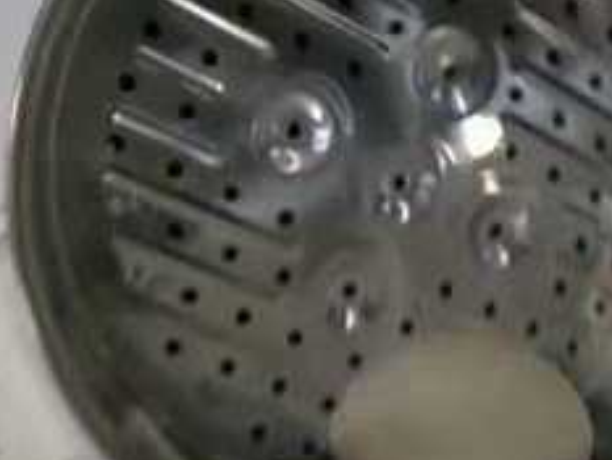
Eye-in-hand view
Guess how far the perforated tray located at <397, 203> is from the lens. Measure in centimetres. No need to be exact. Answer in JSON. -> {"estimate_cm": 37}
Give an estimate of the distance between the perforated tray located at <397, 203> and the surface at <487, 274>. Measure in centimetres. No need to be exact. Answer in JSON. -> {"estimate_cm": 5}
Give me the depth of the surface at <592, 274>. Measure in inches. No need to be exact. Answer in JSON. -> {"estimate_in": 15}
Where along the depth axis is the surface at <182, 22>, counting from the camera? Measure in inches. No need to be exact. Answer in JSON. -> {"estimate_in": 14}
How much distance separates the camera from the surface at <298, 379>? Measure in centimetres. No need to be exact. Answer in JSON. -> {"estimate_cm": 38}
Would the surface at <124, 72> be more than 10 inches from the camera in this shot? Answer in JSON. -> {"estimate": true}
